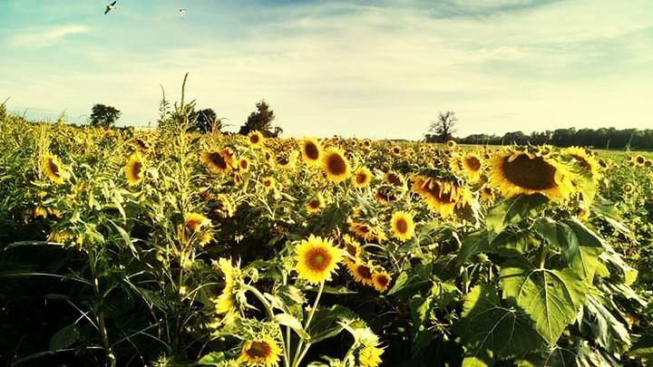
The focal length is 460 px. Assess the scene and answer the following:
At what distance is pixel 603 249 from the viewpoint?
1799 millimetres

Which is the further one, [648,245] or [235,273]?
[648,245]

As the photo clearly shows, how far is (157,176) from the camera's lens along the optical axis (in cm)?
246

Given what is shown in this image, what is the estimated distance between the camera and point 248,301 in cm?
279

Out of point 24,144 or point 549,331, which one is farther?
point 24,144

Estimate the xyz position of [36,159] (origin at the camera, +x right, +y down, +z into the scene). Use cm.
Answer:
(-189, -15, 303)

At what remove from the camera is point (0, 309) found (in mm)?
2541

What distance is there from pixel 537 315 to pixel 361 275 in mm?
1171

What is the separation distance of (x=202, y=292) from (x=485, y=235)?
1.30m

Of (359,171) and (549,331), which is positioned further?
(359,171)

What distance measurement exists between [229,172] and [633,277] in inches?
128

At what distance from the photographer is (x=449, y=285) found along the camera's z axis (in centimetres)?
222

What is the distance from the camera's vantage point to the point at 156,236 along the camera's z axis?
236cm

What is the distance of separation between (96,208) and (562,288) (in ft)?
6.35

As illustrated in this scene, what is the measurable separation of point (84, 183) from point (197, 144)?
24.6 inches

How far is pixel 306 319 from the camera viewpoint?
7.22 ft

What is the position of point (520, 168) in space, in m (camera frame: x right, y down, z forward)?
(0.85, -0.07, 2.04)

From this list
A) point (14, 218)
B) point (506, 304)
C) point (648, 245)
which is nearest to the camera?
point (506, 304)

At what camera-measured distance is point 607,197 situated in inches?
340

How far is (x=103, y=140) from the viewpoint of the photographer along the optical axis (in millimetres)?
4926

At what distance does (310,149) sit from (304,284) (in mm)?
2339

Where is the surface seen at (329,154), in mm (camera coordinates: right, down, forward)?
(27, -246, 3943)

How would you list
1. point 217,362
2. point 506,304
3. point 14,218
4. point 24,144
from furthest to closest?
point 24,144 > point 14,218 > point 506,304 > point 217,362
